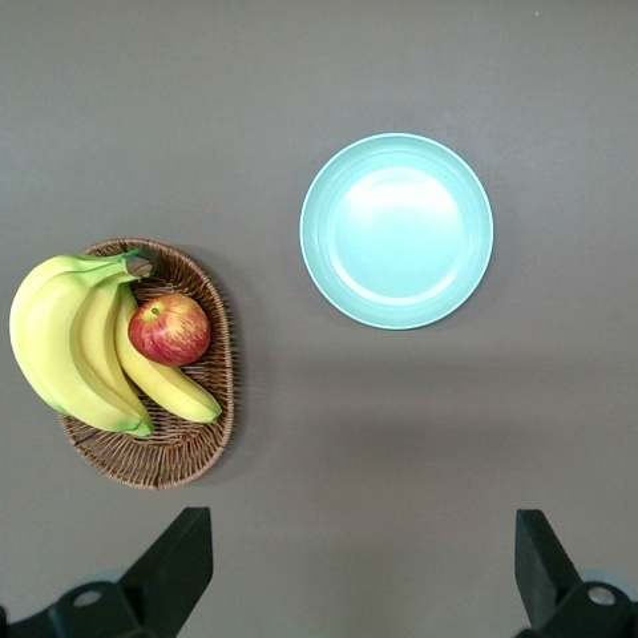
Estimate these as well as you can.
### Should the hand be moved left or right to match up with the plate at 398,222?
right

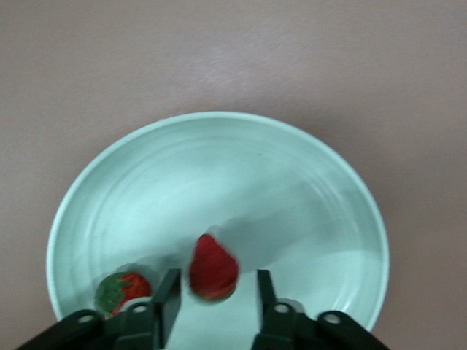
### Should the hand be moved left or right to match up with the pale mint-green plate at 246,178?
right

